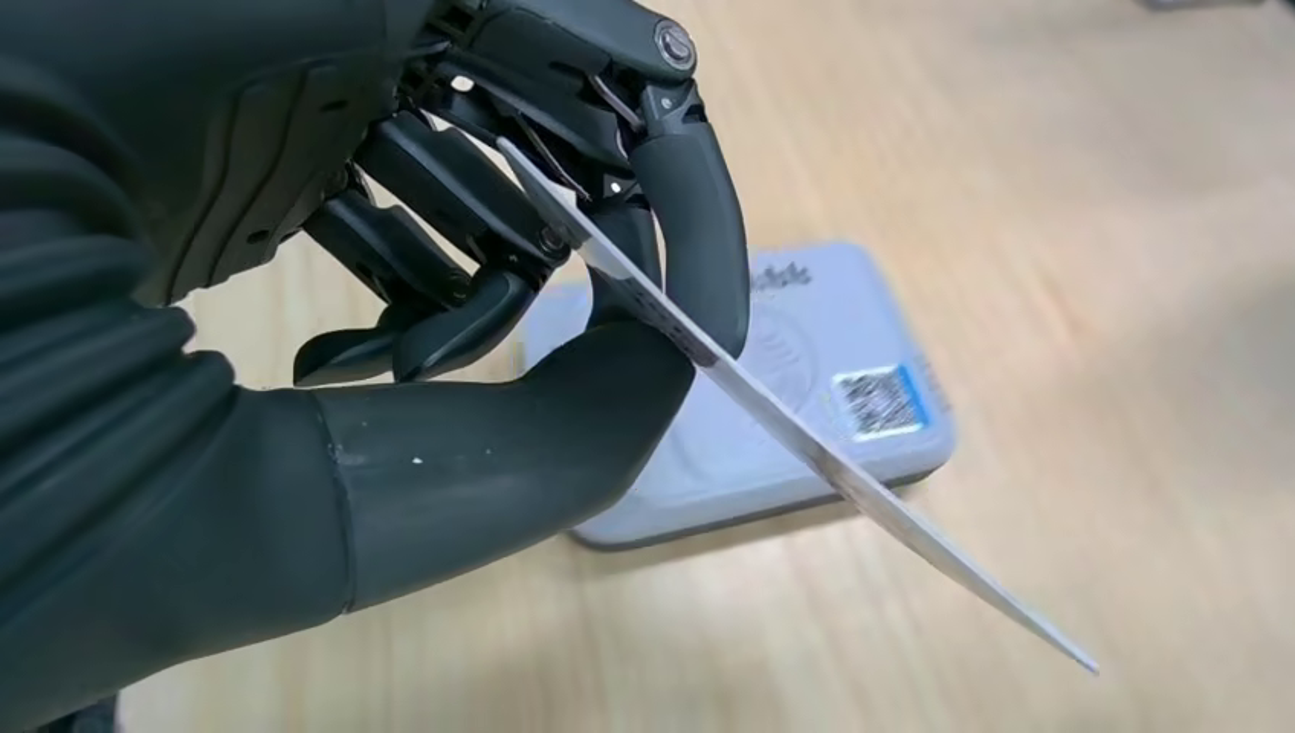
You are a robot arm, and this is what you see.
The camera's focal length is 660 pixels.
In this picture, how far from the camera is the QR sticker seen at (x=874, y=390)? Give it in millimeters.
Somewhere near 187 millimeters.

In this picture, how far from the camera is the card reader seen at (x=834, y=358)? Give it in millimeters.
Somewhere near 192 millimeters.

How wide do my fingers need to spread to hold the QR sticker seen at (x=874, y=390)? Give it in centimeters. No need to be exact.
Approximately 2 centimeters.

